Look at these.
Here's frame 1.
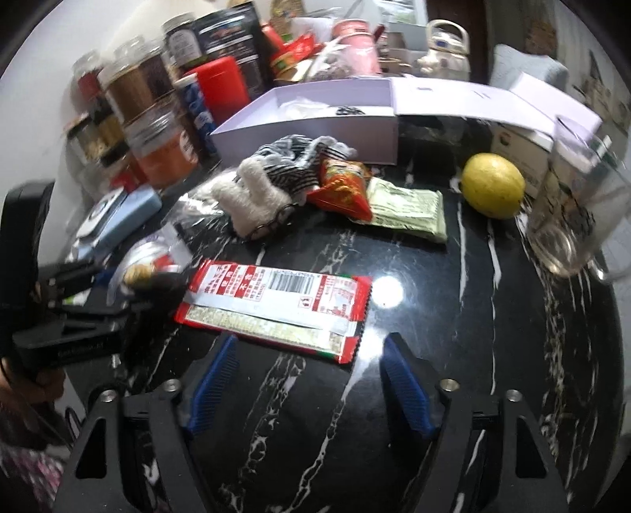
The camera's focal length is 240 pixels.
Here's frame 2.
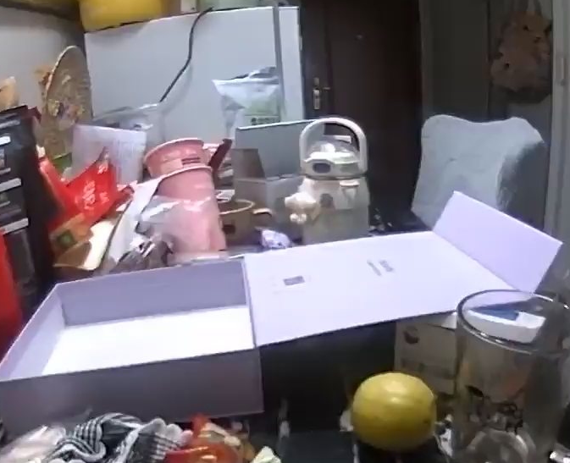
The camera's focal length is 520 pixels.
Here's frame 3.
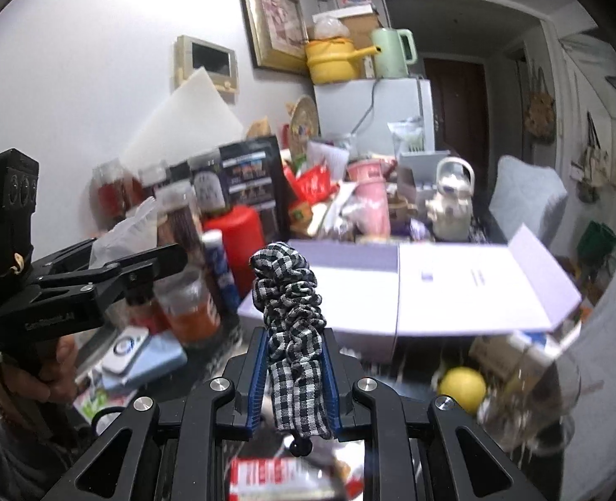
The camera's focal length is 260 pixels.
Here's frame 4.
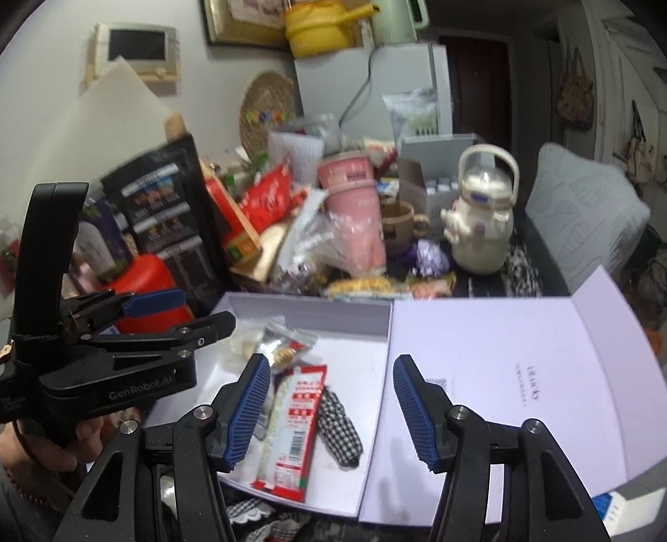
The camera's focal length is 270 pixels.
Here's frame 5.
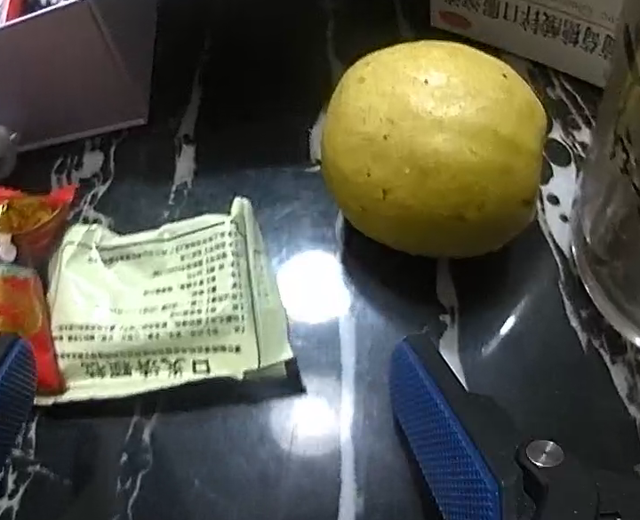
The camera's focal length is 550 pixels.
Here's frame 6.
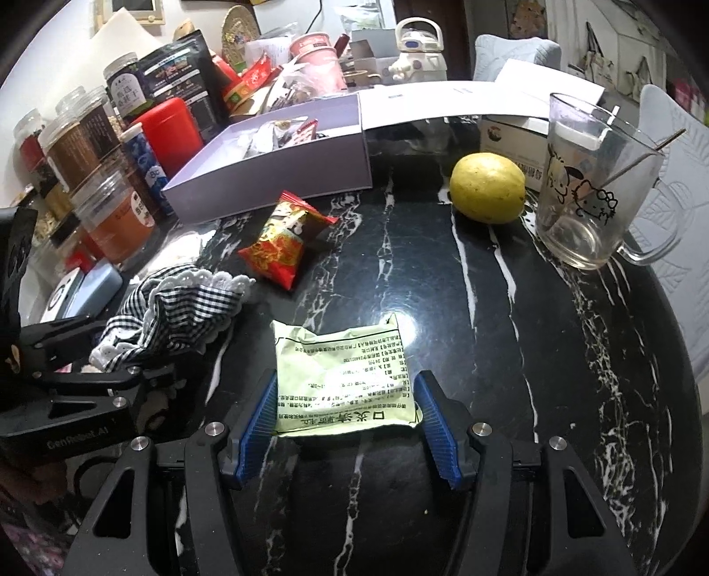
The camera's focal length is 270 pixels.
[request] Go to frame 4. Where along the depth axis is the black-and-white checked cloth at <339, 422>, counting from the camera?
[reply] 21.8cm
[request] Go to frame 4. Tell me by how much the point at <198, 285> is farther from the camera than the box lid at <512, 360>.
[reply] 15.8cm
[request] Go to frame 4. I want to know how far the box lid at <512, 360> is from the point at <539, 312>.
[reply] 7.9cm
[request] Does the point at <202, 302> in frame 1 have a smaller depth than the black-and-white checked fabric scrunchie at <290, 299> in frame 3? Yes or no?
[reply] no
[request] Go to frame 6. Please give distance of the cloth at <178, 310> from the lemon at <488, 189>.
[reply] 20.9cm
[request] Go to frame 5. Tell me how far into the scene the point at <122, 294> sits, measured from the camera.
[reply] 14.5cm
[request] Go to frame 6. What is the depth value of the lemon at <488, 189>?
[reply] 15.3cm
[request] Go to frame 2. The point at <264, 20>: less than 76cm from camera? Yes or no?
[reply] no
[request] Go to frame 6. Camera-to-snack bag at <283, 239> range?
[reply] 17.2cm
